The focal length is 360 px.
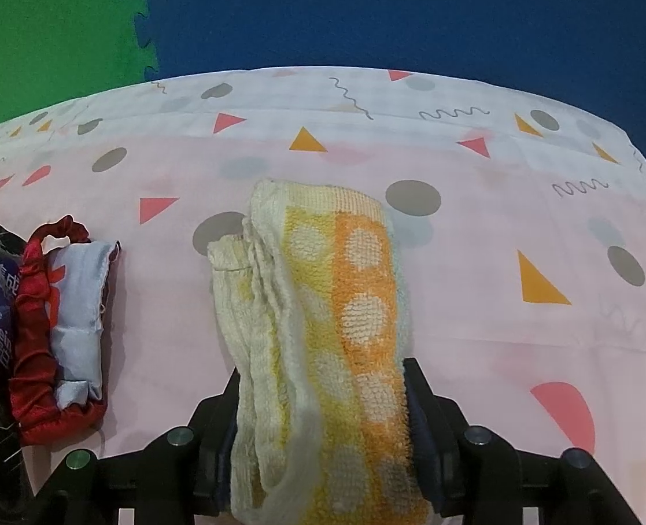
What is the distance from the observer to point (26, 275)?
0.125 meters

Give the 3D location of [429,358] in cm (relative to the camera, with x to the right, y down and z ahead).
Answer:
(3.9, 3.5, 12.4)

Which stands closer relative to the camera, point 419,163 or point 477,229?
point 477,229

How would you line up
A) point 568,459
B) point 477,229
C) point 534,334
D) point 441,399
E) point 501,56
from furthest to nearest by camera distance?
point 501,56 → point 477,229 → point 534,334 → point 441,399 → point 568,459

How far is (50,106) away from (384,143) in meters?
0.475

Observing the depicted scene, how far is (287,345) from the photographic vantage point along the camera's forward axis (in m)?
0.094

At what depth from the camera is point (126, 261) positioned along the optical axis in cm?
16.1

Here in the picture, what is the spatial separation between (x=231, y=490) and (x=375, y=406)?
0.044 metres

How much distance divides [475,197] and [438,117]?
10.3 centimetres

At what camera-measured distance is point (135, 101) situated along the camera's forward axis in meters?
0.307

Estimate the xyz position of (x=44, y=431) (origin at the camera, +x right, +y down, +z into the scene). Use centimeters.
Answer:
(-9.6, 5.6, 8.4)

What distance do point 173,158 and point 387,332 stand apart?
194mm

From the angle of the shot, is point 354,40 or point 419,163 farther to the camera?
point 354,40

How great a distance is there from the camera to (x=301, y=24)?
30.0 centimetres

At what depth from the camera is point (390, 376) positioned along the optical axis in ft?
0.314

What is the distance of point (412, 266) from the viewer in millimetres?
154

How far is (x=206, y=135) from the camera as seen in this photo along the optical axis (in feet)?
0.791
